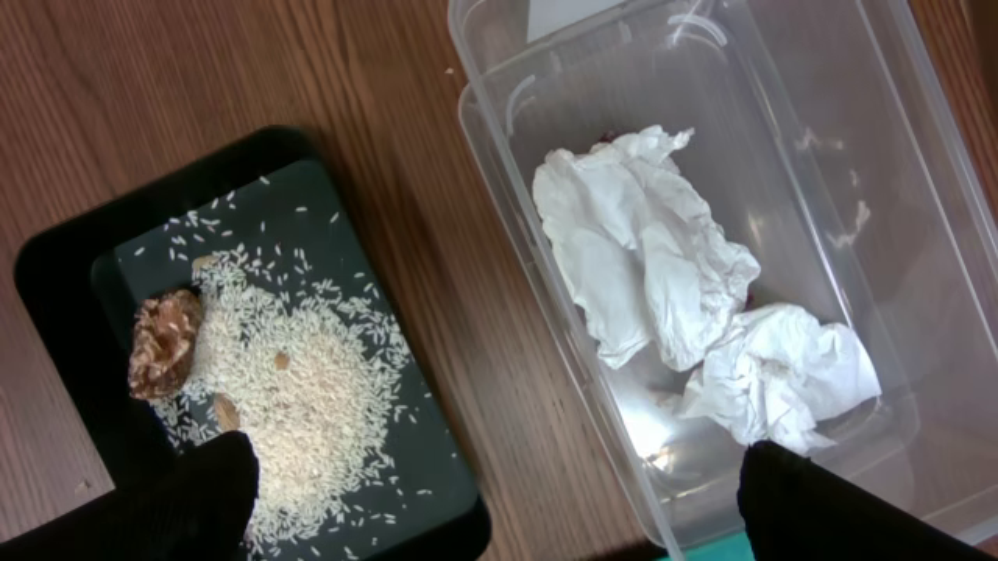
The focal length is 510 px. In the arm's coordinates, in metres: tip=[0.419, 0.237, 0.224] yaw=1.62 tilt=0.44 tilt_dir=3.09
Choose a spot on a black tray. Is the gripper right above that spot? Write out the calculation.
Black tray: pixel (84, 279)
Going straight down, the gripper lands at: (483, 327)
Offset right in the picture ≈ -0.249 m
Offset up in the picture ≈ 0.028 m
Picture right, in the arm's axes = (cos(yaw), sin(yaw)) = (cos(1.62), sin(1.62)) = (-0.049, 0.999)
Picture up, in the arm's axes = (-sin(yaw), cos(yaw)) = (-0.999, -0.049)
Move = offset right × picture right + offset up × picture up = -0.249 × (-0.049, 0.999) + 0.028 × (-0.999, -0.049) = (-0.016, -0.250) m
New position = tip + move = (0.419, 0.237) + (-0.016, -0.250) = (0.403, -0.013) m
Length of the move = √((-0.016)² + (-0.250)²) = 0.251 m
Lined up (within 0.02 m)? 0.251 ≥ 0.02, so no
